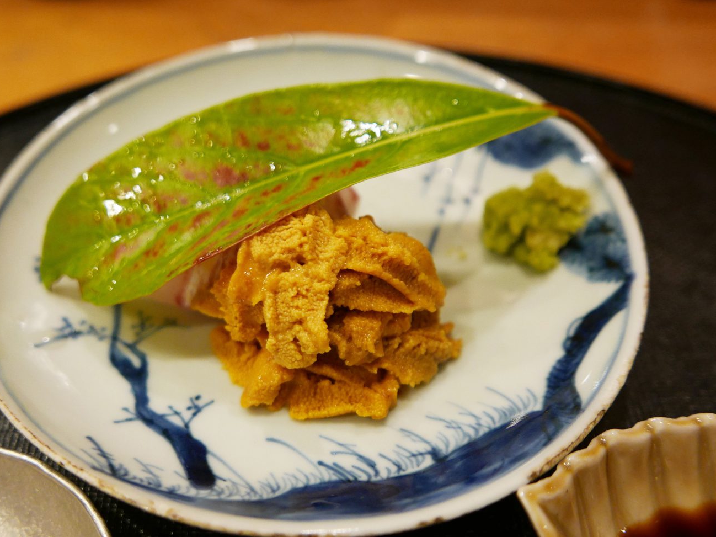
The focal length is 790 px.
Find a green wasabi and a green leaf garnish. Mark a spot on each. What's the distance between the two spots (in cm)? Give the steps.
Green wasabi: pixel (534, 221), depth ≈ 18.9 cm
Green leaf garnish: pixel (254, 174), depth ≈ 16.9 cm
Gap in the image plane ≈ 6.6 cm
Depth gap = 18.9 − 16.9 = 2.0 cm
Distance = √(gap in the image plane² + depth gap²) = √(6.6² + 2.0²) = 6.9 cm
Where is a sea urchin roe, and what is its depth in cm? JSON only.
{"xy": [329, 316], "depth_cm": 16.6}
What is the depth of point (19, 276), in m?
0.187
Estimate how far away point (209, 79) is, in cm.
22.9
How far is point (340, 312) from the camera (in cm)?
16.8
